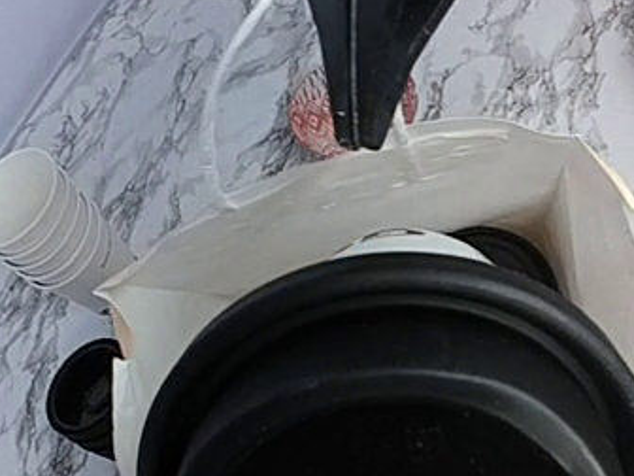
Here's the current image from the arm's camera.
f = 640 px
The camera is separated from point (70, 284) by 19.6 inches.
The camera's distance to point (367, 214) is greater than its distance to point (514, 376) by 6.1 inches.
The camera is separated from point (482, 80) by 23.7 inches.
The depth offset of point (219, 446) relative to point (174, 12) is -27.3 inches.
